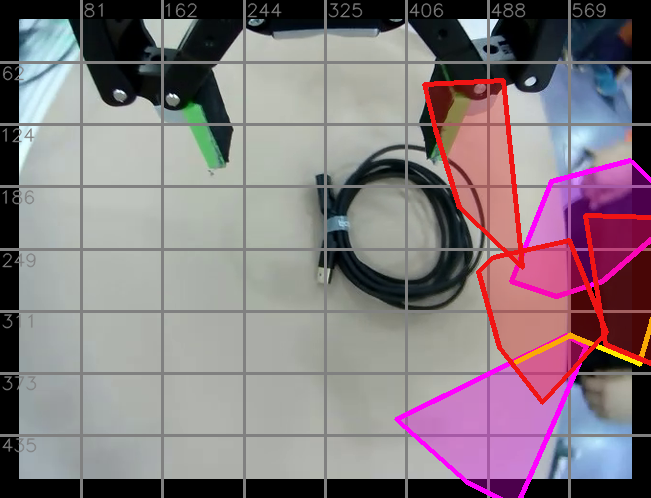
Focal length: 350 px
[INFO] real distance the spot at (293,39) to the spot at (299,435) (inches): 15.1
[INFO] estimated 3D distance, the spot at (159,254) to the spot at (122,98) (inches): 7.3
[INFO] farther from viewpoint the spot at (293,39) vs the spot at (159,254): spot at (293,39)
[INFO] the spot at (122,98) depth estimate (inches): 3.5
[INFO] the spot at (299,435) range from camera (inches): 9.5
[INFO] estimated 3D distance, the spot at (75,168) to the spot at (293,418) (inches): 11.2
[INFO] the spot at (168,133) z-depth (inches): 10.9
